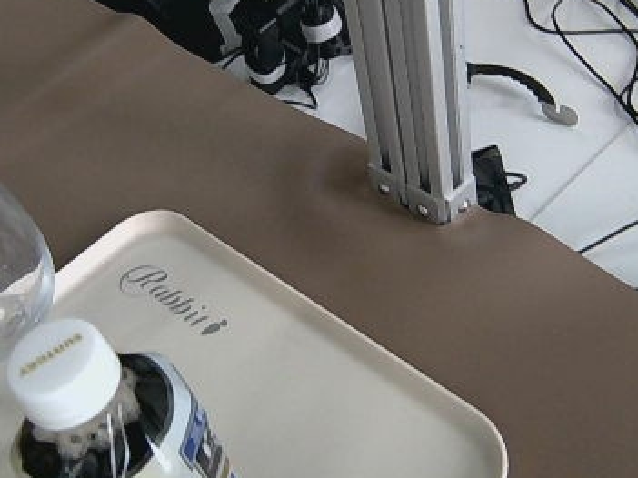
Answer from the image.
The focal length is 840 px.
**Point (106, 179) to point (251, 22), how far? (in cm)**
Approx. 23.6 centimetres.

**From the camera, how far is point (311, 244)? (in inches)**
Approx. 21.7 inches.

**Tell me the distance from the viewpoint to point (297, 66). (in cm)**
Approx. 78.3 centimetres.

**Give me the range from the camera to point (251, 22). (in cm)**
Approx. 77.5 centimetres.

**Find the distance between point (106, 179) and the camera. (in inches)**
Approx. 24.7 inches.

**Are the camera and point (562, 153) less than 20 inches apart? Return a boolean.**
False

